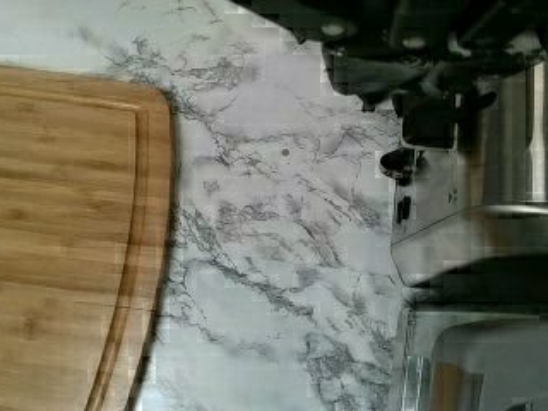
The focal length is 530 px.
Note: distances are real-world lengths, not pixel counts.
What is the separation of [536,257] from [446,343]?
0.263ft

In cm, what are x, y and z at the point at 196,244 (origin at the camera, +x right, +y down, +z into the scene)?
(-5.9, 2.9, 40.0)

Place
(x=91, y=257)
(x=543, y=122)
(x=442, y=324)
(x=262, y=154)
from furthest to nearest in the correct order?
(x=262, y=154) → (x=91, y=257) → (x=442, y=324) → (x=543, y=122)

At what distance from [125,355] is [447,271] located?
0.221m

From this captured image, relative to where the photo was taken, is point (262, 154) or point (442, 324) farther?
point (262, 154)

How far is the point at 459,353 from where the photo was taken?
0.178 meters

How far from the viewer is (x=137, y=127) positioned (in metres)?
0.402

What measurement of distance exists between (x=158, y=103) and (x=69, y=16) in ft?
0.383

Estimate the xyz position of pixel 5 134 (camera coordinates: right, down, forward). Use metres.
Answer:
(-0.196, -0.052, 0.396)

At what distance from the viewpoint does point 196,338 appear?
0.385 meters

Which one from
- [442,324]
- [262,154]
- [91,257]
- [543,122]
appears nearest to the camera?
[543,122]

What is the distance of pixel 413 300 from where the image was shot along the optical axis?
0.394 meters

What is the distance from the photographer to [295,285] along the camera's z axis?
0.395m

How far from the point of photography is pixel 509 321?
18.6cm

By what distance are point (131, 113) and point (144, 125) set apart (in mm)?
13

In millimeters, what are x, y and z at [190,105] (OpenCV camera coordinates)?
(-66, -80, 425)

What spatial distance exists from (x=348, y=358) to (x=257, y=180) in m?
0.150

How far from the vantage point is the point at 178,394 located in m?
0.376

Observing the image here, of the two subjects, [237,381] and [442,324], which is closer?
[442,324]

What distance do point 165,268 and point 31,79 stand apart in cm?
17.4

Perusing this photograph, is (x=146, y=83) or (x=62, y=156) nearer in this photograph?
(x=62, y=156)

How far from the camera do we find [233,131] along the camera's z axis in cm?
42.0

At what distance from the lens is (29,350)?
36.5cm
